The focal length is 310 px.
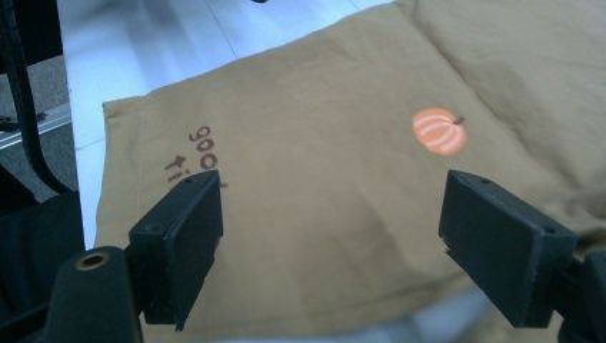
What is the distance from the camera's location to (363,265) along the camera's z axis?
0.435 ft

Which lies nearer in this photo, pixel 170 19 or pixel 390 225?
pixel 390 225

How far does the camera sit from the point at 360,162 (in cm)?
15.8

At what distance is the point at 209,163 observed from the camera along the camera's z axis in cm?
16.3

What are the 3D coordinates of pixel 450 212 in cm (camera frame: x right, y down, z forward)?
(4.5, 1.2, 9.3)

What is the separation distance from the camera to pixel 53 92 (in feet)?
3.420

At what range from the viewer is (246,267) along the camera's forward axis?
136 millimetres

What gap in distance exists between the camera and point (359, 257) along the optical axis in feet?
0.440

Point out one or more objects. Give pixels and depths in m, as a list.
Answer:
- lettering (210, 162): 0.163 m
- pumpkin (438, 130): 0.162 m
- cloth (322, 143): 0.165 m

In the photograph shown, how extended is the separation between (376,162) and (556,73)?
0.123m

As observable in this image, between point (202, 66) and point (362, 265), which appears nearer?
point (362, 265)

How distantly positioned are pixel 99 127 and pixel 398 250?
0.176 metres

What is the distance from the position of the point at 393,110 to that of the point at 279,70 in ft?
0.243

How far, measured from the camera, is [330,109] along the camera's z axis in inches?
6.89

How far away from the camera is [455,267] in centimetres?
12.8

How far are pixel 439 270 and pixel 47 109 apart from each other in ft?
4.182

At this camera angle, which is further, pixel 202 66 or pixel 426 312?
pixel 202 66

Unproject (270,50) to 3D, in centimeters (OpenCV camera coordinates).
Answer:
(-2.1, -7.8, 20.2)
